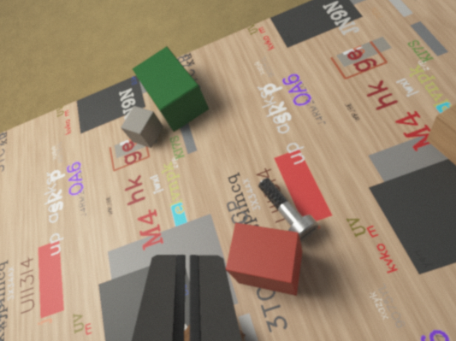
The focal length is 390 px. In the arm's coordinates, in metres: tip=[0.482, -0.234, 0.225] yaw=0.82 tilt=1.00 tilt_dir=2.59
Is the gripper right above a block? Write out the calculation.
Block: at (265, 258)
Spot straight below the gripper: (275, 332)
Gap right in the image ≈ 0.002 m
Gap up in the image ≈ 0.040 m
Image right, in the arm's axes = (cos(yaw), sin(yaw)) = (cos(0.82), sin(0.82)) = (0.682, 0.731)
Image up, in the arm's axes = (-sin(yaw), cos(yaw)) = (-0.731, 0.682)
Move = gap right · image right + gap up · image up = 0.002 · (0.682, 0.731) + 0.040 · (-0.731, 0.682) = (-0.028, 0.029) m
Goal = tip + move = (0.482, -0.234) + (-0.028, 0.029) = (0.454, -0.205) m
Length of the move = √((-0.028)² + 0.029²) = 0.040 m
Lined up (within 0.02 m)? 0.040 ≥ 0.02, so no
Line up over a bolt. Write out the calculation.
Bolt: at (288, 211)
Spot straight below the gripper: (275, 332)
Gap right in the image ≈ 0.020 m
Gap up in the image ≈ 0.083 m
Image right, in the arm's axes = (cos(yaw), sin(yaw)) = (cos(0.82), sin(0.82)) = (0.682, 0.731)
Image up, in the arm's axes = (-sin(yaw), cos(yaw)) = (-0.731, 0.682)
Move = gap right · image right + gap up · image up = 0.020 · (0.682, 0.731) + 0.083 · (-0.731, 0.682) = (-0.047, 0.071) m
Goal = tip + move = (0.482, -0.234) + (-0.047, 0.071) = (0.435, -0.163) m
Length of the move = √((-0.047)² + 0.071²) = 0.085 m
Lined up to begin with (within 0.02 m)? 0.085 ≥ 0.02, so no
